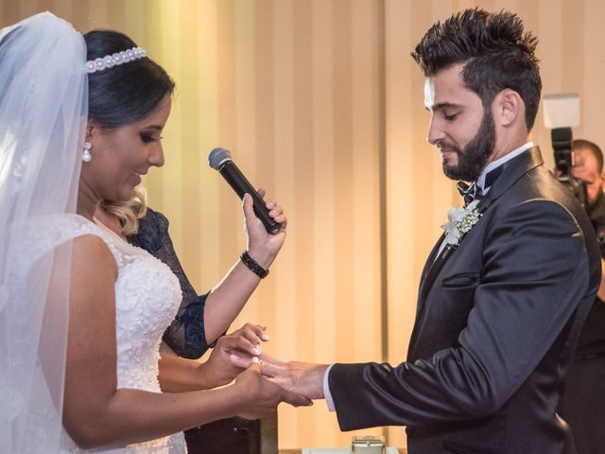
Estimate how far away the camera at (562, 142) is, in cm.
454.8
